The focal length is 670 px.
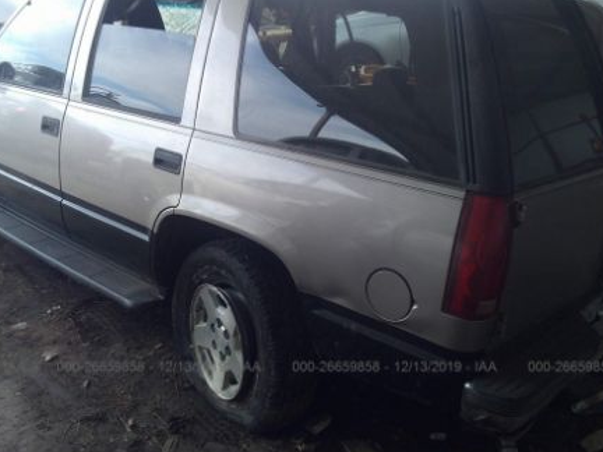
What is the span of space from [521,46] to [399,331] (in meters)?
1.02

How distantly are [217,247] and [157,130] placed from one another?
22.7 inches

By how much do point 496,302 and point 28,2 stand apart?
3.20 m

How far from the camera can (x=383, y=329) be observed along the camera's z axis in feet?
7.22

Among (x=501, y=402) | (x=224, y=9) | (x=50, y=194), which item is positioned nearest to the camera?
(x=501, y=402)

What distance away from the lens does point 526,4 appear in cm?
235

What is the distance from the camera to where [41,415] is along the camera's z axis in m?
2.89

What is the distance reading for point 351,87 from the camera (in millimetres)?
2266

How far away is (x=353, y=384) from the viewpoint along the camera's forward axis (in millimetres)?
2591

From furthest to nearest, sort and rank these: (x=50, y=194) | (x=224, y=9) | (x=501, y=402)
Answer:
(x=50, y=194) → (x=224, y=9) → (x=501, y=402)

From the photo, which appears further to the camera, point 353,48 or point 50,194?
point 50,194

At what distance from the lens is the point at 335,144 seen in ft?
7.36

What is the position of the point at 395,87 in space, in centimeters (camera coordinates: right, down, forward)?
(31, -45, 215)

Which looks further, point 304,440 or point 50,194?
point 50,194

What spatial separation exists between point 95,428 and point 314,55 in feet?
5.83

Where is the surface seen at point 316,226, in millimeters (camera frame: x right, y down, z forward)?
(49, 2, 2256)

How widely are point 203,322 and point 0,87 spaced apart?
2038mm

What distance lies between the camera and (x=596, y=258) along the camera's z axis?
2.50 m

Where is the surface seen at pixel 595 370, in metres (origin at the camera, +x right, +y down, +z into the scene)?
(1.24, 0.61, 2.89)

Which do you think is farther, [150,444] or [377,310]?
[150,444]

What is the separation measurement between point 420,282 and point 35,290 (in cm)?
274

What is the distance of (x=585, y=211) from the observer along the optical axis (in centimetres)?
233

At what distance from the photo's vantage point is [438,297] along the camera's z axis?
202 centimetres
